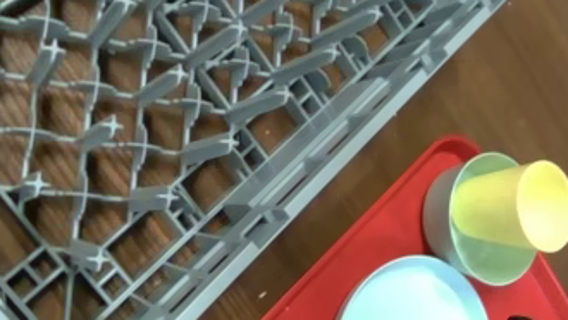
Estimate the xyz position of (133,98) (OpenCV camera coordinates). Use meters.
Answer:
(-0.108, -0.044, 0.392)

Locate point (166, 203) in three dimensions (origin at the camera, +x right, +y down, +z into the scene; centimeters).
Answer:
(-8.3, 3.1, 38.4)

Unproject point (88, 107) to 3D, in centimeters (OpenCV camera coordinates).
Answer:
(-13.9, -3.7, 38.3)

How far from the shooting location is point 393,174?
522mm

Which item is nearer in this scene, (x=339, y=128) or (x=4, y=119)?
(x=4, y=119)

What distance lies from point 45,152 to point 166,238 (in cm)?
10.5

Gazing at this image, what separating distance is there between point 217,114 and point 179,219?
0.085m

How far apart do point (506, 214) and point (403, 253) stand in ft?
0.305

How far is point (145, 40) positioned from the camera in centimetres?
39.8

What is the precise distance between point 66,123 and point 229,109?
120 mm

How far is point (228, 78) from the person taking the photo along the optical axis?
43.4cm

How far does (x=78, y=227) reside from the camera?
0.372 metres

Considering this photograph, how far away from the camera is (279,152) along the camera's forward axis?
1.471 feet

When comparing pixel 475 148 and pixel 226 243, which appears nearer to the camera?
pixel 226 243

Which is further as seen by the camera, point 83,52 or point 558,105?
point 558,105

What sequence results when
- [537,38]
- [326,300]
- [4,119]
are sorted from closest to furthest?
[4,119]
[326,300]
[537,38]

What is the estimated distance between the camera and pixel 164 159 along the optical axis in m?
0.409

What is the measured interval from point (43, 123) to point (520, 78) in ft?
1.618

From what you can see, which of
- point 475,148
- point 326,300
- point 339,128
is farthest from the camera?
point 475,148

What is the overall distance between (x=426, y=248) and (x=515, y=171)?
0.346 feet

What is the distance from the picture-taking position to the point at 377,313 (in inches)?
19.30

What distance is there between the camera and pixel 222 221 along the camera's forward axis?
16.67 inches

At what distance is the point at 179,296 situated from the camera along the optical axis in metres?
0.344
